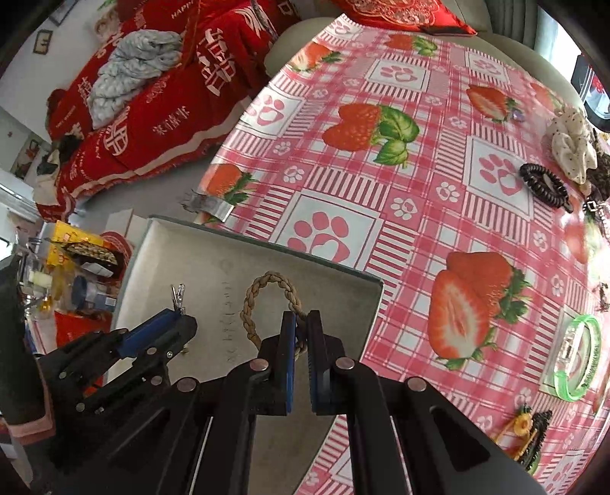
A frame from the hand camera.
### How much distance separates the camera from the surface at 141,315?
20 cm.

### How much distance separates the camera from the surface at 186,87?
62 cm.

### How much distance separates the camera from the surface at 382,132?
18 cm.

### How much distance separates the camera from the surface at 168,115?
72 cm.

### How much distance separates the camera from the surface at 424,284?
14 cm.

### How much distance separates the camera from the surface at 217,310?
17 cm.

